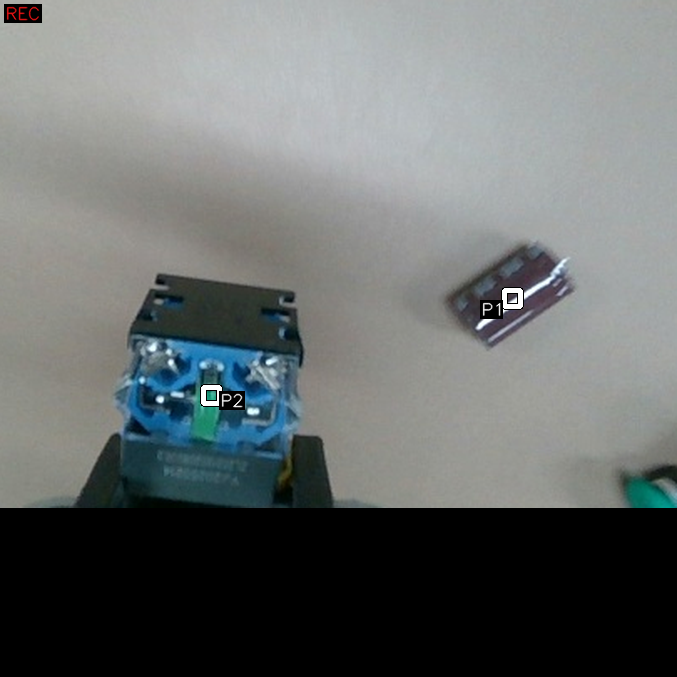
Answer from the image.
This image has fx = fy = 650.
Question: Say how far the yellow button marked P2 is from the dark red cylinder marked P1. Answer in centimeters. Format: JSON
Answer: {"result_cm": 22.3}

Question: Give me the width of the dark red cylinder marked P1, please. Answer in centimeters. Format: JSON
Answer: {"result_cm": 3.3}

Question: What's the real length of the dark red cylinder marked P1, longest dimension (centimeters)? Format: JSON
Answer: {"result_cm": 5.8}

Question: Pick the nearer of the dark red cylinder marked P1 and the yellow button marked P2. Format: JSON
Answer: {"result": "yellow button"}

